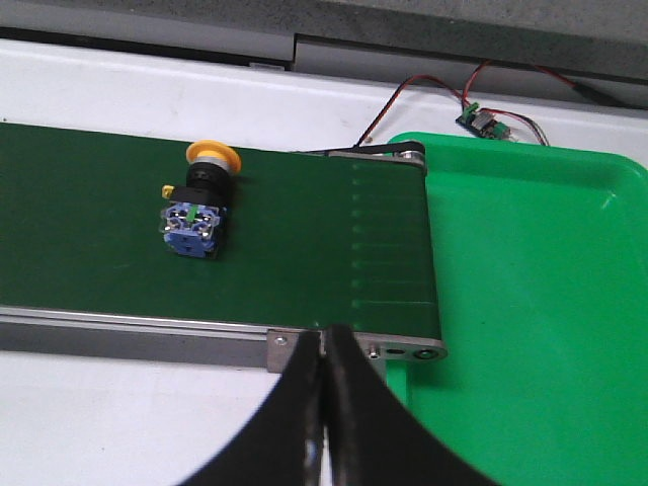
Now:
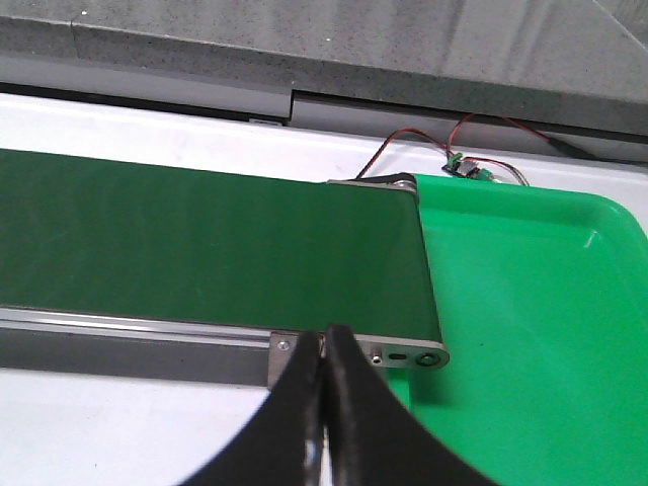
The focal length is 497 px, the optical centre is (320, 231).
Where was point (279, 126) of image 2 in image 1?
[282, 70]
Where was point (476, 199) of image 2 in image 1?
[489, 161]
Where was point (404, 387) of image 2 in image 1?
[401, 375]
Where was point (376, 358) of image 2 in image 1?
[373, 354]
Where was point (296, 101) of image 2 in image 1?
[299, 44]
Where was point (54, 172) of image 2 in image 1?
[41, 148]
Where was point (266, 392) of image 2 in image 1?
[267, 373]
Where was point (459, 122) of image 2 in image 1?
[478, 67]
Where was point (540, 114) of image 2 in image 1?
[567, 61]
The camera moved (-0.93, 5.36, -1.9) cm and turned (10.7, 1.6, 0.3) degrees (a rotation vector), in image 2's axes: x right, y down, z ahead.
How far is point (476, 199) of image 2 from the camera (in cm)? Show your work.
Match in image 1: (489, 161)
Lens distortion: small
Without the rotation = (489, 161) rotated by (-10.7, -1.6, -0.3) degrees = (472, 254)
Shift in y = 254 - 199 = 55 px
Pixels from centre = 254 - 231 = 23 px
Depth = (focal length × move down - pixels from centre × move ahead) / shift = (497 × 5.36 - 23 × (-1.9)) / 55 = (2663.92 - (-43.7)) / 55 = 2707.62 / 55 = 49.2 cm
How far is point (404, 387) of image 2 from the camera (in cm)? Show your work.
Match in image 1: (401, 375)
Lens distortion: small
Without the rotation = (401, 375) rotated by (-10.7, -1.6, -0.3) degrees = (393, 481)
Shift in y = 481 - 387 = 94 px
Pixels from centre = 481 - 231 = 250 px
Depth = (focal length × move down - pixels from centre × move ahead) / shift = (497 × 5.36 - 250 × (-1.9)) / 94 = (2663.92 - (-475)) / 94 = 3138.92 / 94 = 33.4 cm
